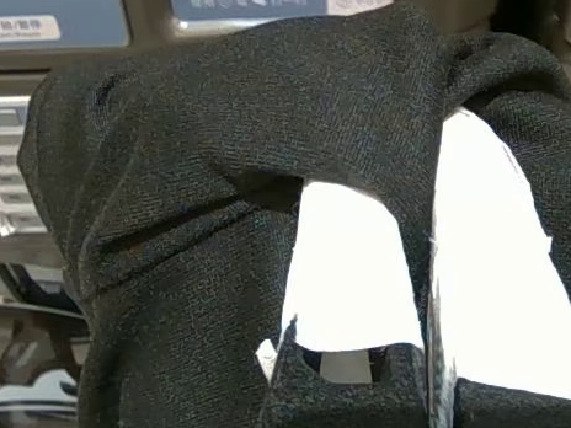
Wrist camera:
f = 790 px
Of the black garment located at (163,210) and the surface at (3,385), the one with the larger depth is the surface at (3,385).
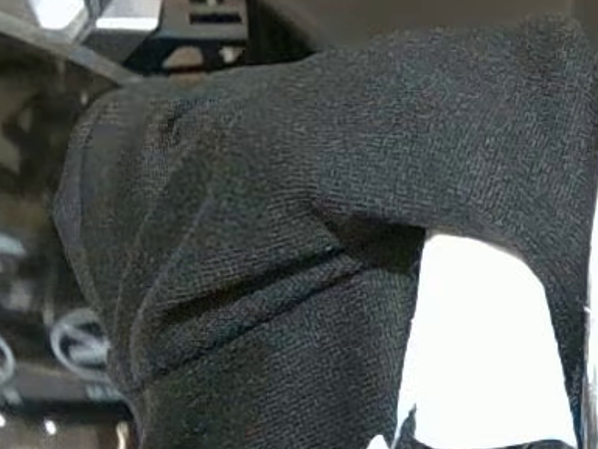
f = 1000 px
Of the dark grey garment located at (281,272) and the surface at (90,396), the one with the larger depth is the surface at (90,396).
